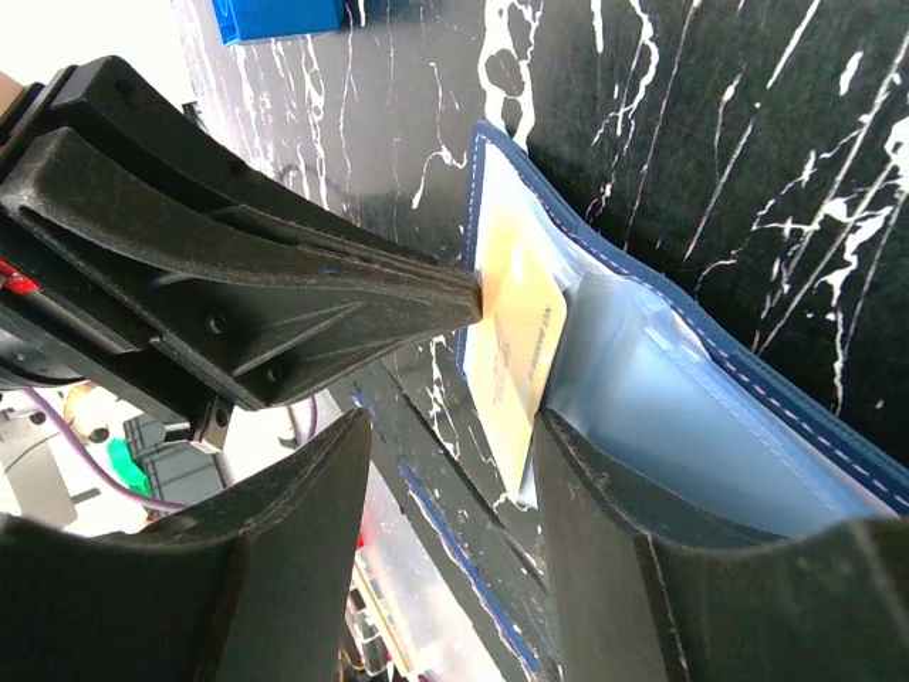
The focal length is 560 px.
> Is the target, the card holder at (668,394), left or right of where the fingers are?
I'm going with right.
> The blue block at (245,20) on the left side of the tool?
yes
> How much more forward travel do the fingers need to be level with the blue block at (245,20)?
Estimated 0.132 m.
